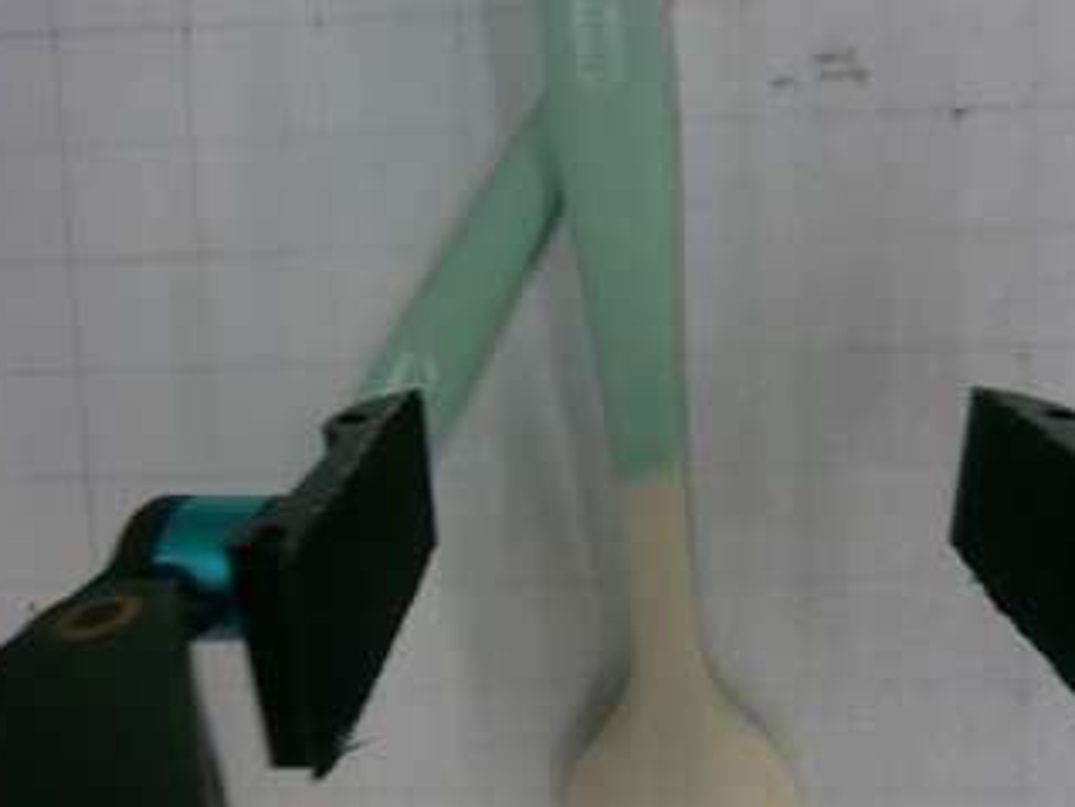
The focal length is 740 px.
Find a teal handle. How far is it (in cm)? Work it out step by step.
Location: (608, 89)
Edges: (579, 241), (674, 236)
Span in pixels = √((674 − 579)² + (241 − 236)²) = 95 px
True span ≈ 1.5 cm
Distance from the camera = focal length × true span / span in pixels = 740 × 1.5 / 95 = 11.7 cm
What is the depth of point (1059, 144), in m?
0.12
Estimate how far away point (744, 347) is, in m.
0.12
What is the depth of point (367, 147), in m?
0.13
